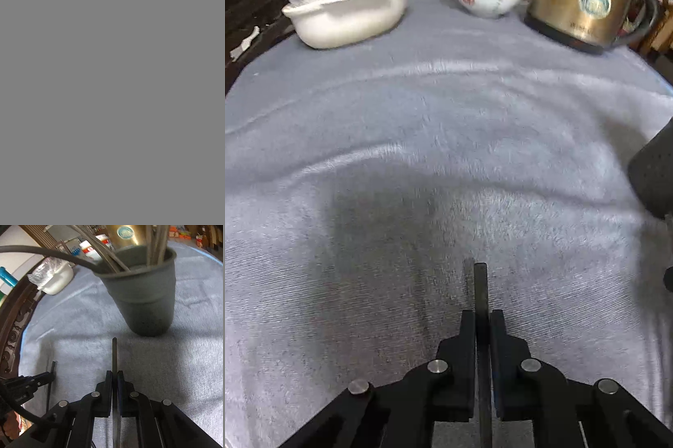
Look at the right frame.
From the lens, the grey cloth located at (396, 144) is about 17.9 cm away.
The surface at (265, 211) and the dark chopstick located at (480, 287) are 16.3 cm apart.
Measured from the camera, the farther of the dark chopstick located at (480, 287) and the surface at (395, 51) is the surface at (395, 51).
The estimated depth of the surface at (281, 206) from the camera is 15.3 cm.
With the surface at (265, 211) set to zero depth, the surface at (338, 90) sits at 5.6 cm.
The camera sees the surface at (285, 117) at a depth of 19.2 cm.
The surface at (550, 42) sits 29.3 cm from the camera.
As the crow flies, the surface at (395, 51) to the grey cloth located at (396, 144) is 16.2 cm.
